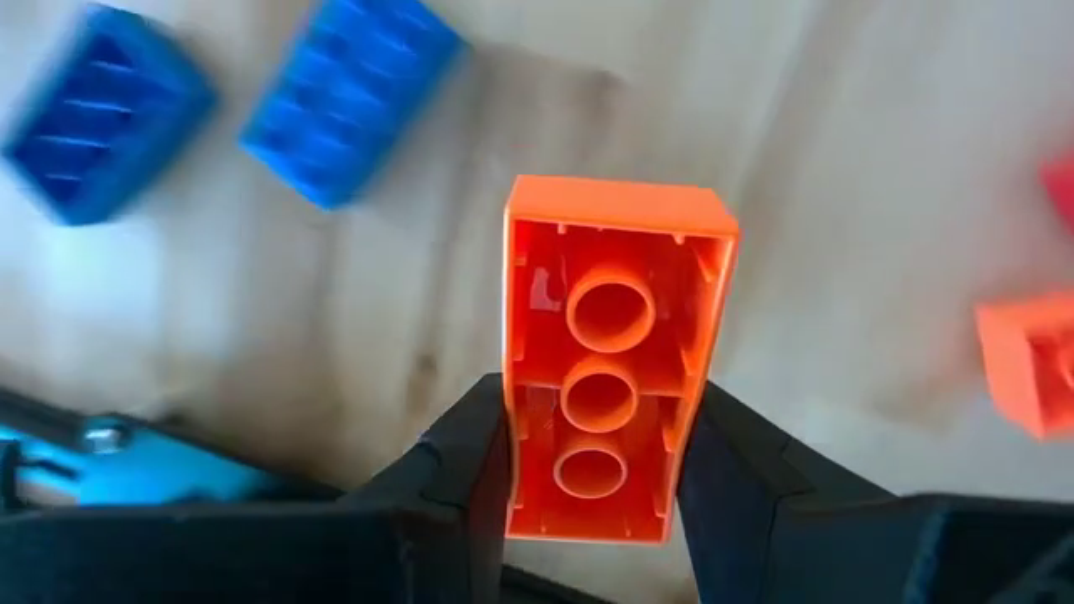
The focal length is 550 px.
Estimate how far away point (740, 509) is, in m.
0.07
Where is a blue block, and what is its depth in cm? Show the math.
Pixel: (125, 99)
Edges: (37, 188), (169, 40)
Size in pixels = sqrt((169 - 37)^2 + (188 - 40)^2) = 198 px
True size: about 6.4 cm
Distance = focal length * true size / size in pixels = 550 * 6.4 / 198 = 17.8 cm
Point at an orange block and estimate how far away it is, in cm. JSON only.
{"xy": [621, 245], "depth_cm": 8.2}
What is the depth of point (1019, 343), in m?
0.15
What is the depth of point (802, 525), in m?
0.06
